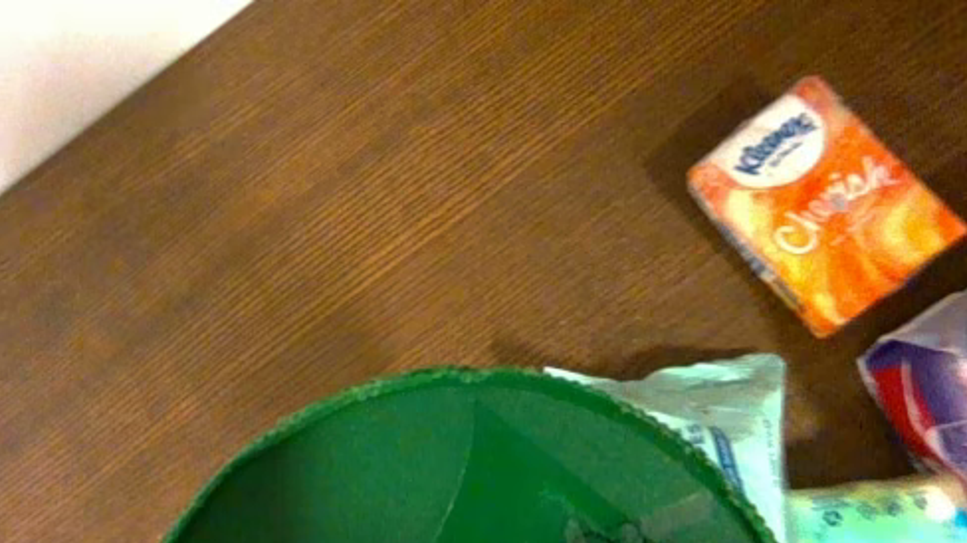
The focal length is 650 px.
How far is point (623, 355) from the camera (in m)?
0.242
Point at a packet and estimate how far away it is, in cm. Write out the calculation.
Location: (817, 205)
Opposite edges: (752, 119), (894, 289)
Size in the image = √((894 - 752)² + (289 - 119)²) = 222 px
True size ≈ 7.4 cm
Depth = focal length × true size / size in the image = 650 × 7.4 / 222 = 21.7 cm
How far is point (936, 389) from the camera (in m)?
0.191
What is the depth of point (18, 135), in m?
0.286
